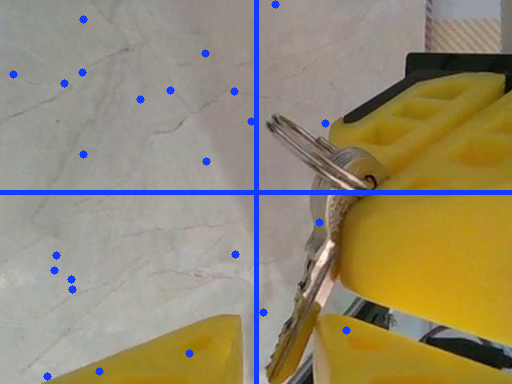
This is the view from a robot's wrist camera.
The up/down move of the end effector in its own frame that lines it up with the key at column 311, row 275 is 1.2 cm up.
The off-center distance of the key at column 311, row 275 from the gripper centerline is 0.6 cm right.
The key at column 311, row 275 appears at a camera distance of 9.0 cm.
